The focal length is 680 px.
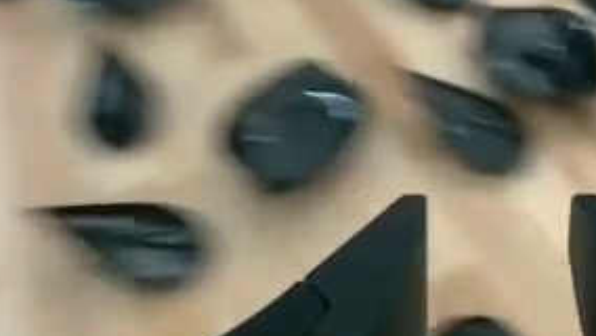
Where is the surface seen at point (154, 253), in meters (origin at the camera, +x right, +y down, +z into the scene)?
(-0.073, 0.044, 0.386)

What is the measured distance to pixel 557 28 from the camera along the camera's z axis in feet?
1.353

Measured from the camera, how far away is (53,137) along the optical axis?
1.566ft

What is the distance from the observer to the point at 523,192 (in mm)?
376

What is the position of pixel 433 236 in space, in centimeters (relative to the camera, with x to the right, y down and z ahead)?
(7.4, 3.7, 37.0)

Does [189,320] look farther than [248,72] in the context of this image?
No

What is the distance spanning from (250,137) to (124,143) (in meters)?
0.095

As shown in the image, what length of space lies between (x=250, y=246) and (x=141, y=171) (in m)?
0.096

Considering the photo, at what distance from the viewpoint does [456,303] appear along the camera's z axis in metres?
0.341

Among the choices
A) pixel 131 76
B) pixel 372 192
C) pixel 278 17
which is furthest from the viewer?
pixel 278 17

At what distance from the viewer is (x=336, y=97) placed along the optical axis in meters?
0.409

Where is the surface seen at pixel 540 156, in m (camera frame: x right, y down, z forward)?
(0.144, -0.006, 0.388)

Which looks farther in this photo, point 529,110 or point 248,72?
point 248,72

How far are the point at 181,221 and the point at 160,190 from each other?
0.042 meters

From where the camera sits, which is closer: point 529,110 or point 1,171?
point 529,110

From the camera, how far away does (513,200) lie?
1.223ft

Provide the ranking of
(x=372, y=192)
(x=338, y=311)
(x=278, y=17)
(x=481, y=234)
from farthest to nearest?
1. (x=278, y=17)
2. (x=372, y=192)
3. (x=481, y=234)
4. (x=338, y=311)

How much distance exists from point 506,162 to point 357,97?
9.8 cm

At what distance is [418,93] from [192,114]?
151 millimetres

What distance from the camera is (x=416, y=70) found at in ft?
1.493

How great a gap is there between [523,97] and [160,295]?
243mm

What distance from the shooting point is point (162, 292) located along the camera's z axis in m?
0.382

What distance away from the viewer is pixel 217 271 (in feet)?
1.260
